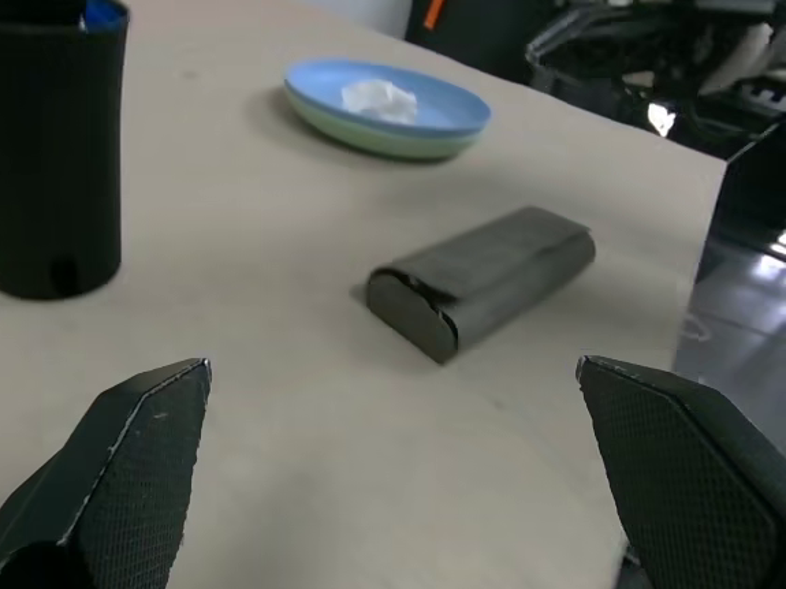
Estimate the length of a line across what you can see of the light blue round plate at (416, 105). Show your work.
Actual size ≈ 17.2 cm
Endpoints: (288, 73), (486, 123)
Size in the image = √((486 - 288)² + (123 - 73)²) = 204 px
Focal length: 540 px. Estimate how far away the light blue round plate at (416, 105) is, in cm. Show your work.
Distance from the camera = focal length · actual size / size in the image = 540 · 17.2 / 204 = 45.5 cm
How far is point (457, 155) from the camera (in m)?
0.43
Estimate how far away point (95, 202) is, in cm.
21.3
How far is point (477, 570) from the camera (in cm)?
17.2
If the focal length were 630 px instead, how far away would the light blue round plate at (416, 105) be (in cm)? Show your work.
Distance from the camera = focal length · actual size / size in the image = 630 · 17.2 / 204 = 53.1 cm
